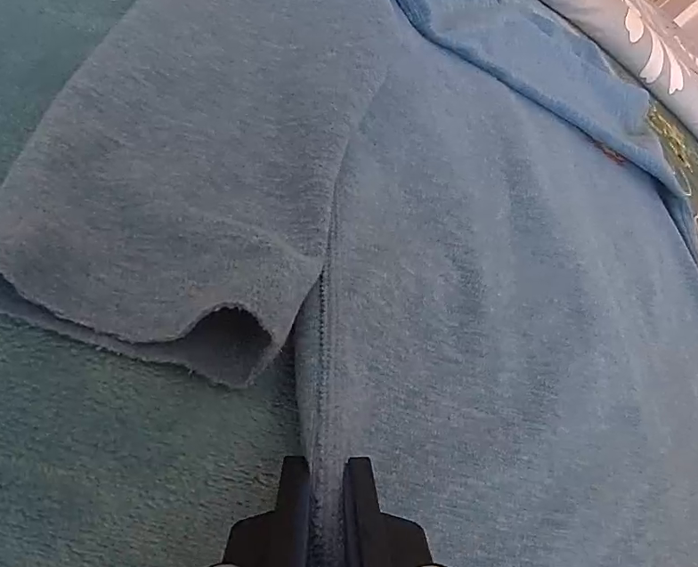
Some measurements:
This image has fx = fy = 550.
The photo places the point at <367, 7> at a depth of 24.0 cm.
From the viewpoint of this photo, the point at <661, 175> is 35.9 cm away.
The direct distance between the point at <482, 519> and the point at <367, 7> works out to 22.5 cm.
